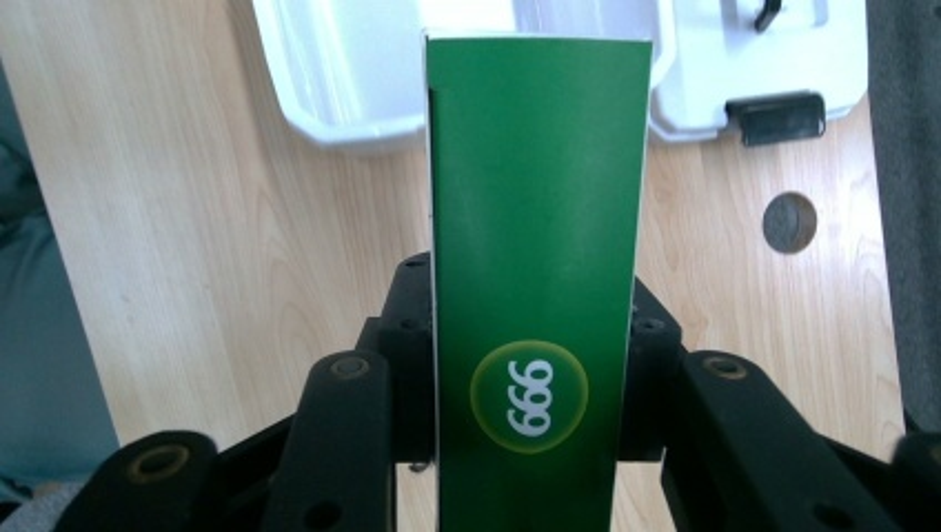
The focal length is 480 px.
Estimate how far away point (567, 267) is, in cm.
6.8
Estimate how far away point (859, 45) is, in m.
0.347
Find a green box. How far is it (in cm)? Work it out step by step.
Position in the image: (538, 100)
Edges: (433, 284), (631, 284)
Size in the image = 631 - 433 = 198 px
Physical size ≈ 2.8 cm
Depth = focal length · physical size / size in the image = 480 · 2.8 / 198 = 6.8 cm
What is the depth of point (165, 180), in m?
0.306
